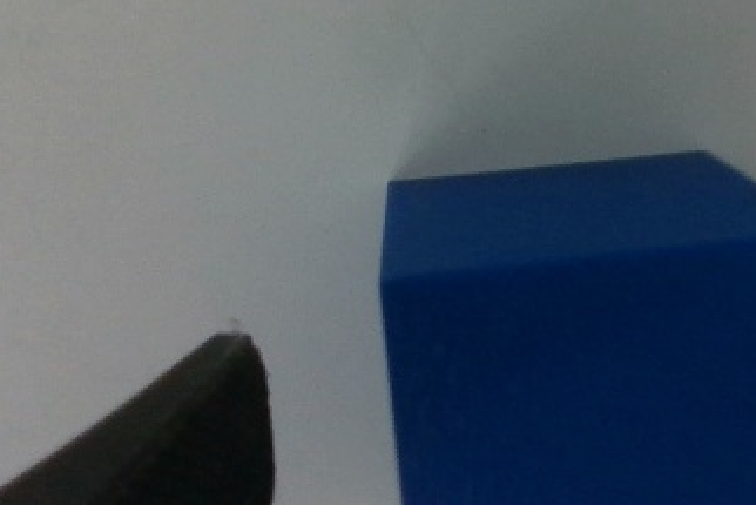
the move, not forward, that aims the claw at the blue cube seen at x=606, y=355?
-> Right 0.0in, then up 0.4in.
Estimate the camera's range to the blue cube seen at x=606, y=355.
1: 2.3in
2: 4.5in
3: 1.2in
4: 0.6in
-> 2
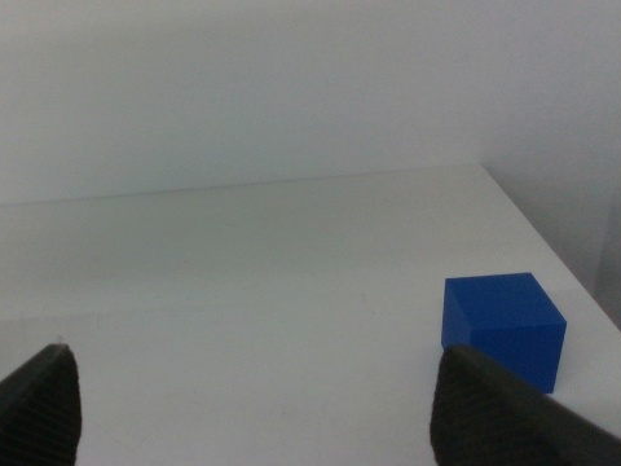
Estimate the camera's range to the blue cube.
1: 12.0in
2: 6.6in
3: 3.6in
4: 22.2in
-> 1
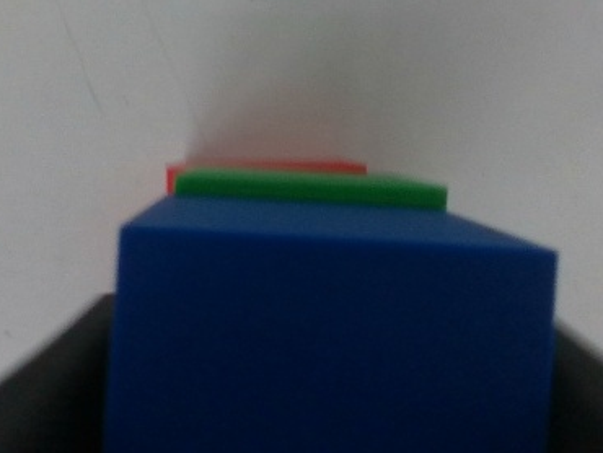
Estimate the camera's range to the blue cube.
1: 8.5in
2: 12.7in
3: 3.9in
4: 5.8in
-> 3
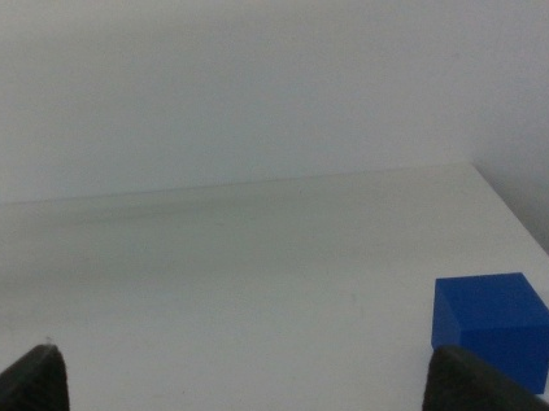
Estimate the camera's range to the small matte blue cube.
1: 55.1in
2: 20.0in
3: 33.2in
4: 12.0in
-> 4
